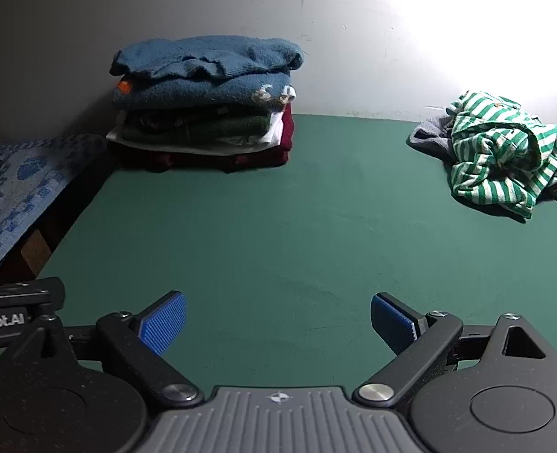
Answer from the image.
the crumpled green-and-white striped garment camera range (inches) ... 15
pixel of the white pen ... not in frame
